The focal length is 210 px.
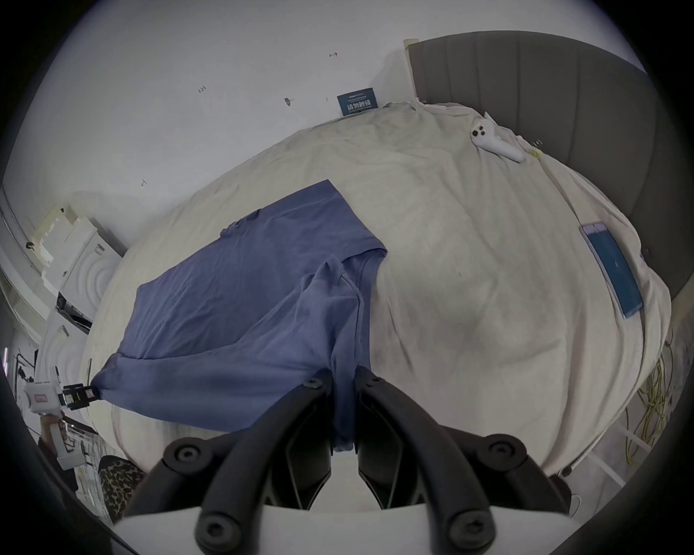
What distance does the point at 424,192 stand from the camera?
28.5 cm

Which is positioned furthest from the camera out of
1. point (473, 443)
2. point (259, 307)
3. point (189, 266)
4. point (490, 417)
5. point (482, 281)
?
point (189, 266)

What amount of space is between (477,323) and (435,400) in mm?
80

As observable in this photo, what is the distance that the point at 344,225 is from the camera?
0.937 feet

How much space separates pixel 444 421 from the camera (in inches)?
5.36

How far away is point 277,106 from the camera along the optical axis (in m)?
0.72

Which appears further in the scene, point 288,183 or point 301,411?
point 288,183

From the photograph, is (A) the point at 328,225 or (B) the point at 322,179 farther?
(B) the point at 322,179

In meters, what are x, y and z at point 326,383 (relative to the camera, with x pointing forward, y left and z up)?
(0.087, 0.009, -0.048)

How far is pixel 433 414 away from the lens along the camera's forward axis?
14.3 cm

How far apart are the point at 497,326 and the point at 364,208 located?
0.24 m

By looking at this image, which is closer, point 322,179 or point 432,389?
point 432,389

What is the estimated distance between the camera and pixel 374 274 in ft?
0.77

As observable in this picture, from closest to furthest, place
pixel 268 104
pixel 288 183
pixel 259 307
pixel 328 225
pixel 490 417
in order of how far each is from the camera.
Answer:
pixel 490 417, pixel 259 307, pixel 328 225, pixel 288 183, pixel 268 104

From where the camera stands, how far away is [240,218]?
0.42 m

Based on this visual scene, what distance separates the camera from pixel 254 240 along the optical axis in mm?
330

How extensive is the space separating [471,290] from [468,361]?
7.2 cm

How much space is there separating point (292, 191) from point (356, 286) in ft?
0.95

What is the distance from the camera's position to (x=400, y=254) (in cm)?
24.0

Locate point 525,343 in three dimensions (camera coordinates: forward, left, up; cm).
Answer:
(14.2, -16.6, -6.1)

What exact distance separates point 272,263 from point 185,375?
209mm

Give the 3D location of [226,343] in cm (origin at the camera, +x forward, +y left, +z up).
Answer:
(23.3, 15.5, -8.6)

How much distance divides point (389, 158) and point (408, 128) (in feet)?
0.63
